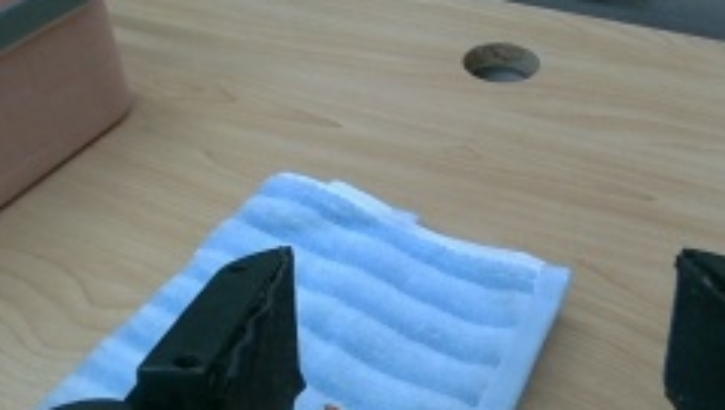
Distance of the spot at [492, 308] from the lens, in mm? 256 mm.
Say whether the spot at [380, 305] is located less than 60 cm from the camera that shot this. Yes.
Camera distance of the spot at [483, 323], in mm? 252 mm.
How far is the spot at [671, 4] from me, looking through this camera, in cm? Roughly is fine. 170 cm.
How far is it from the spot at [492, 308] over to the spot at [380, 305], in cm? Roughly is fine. 4 cm.
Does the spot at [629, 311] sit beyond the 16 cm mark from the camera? Yes.
